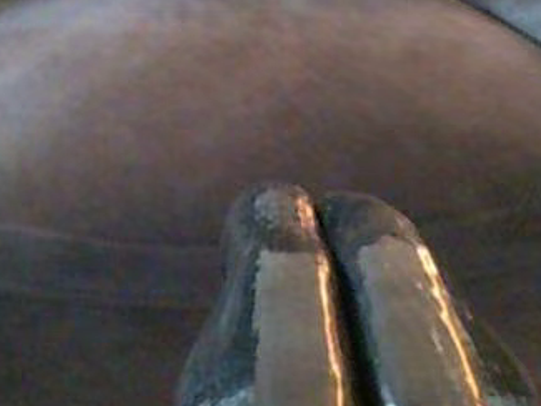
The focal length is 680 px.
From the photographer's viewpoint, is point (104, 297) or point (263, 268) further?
point (104, 297)

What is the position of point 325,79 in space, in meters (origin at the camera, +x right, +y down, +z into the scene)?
(0.037, -0.087, 0.469)

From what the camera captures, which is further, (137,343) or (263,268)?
(137,343)

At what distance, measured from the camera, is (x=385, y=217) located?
0.254 ft

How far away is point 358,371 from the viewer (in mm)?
63

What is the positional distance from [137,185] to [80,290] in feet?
0.238

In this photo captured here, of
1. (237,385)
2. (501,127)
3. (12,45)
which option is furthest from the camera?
(12,45)

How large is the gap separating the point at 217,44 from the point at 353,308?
1.486ft

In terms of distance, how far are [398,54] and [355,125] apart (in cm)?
9.0

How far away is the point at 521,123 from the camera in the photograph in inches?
18.09

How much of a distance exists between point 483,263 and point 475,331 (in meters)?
0.391

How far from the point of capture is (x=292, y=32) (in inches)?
20.29

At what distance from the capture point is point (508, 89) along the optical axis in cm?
48.1

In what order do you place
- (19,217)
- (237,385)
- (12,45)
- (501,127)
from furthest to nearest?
(12,45) → (501,127) → (19,217) → (237,385)

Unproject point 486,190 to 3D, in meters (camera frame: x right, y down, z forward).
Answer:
(0.137, -0.009, 0.436)

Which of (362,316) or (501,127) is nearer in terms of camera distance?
(362,316)

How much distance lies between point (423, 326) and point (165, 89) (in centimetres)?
41.2

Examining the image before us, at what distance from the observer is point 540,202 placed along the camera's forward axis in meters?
0.440

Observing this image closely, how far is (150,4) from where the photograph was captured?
57.0 centimetres

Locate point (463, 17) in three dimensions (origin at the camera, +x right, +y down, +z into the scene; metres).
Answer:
(0.162, -0.158, 0.574)

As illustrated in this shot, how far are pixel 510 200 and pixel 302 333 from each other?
15.96 inches

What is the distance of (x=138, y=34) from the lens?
1.682 feet

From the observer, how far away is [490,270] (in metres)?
0.441
